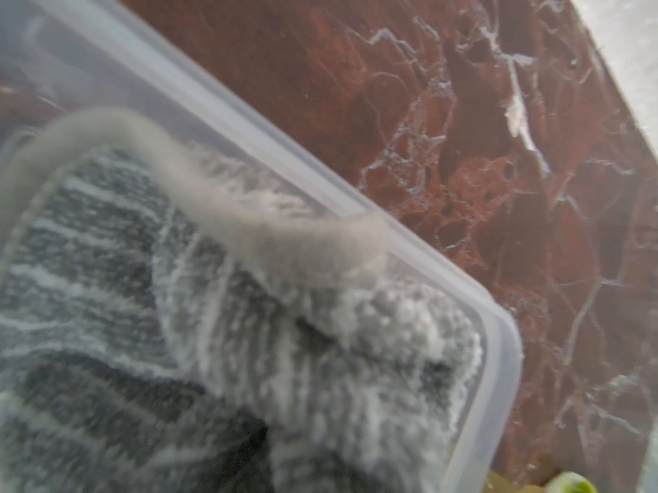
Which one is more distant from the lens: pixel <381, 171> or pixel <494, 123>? pixel <494, 123>
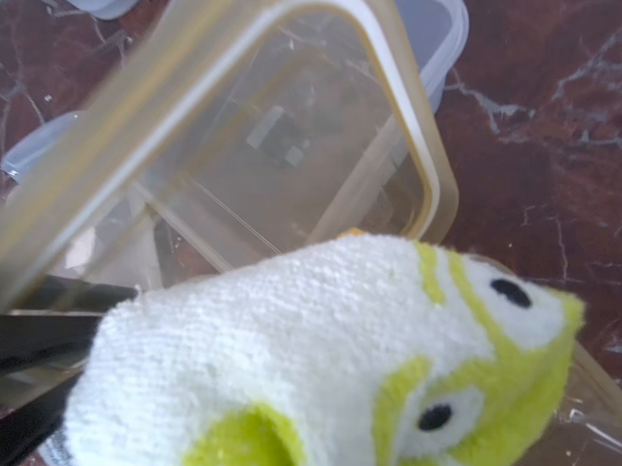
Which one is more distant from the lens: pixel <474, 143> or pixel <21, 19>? pixel <21, 19>
